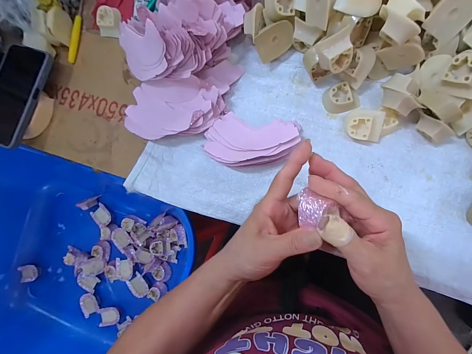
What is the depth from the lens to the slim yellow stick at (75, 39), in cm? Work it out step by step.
Edge pixels: (79, 15), (70, 63)
True size across the view ≈ 8.4 cm
Size in pixels = sqrt((79 - 70)^2 + (63 - 15)^2) = 49 px
Focal length ≈ 240 px
Depth = focal length * true size / size in pixels = 240 * 8.4 / 49 = 41.1 cm
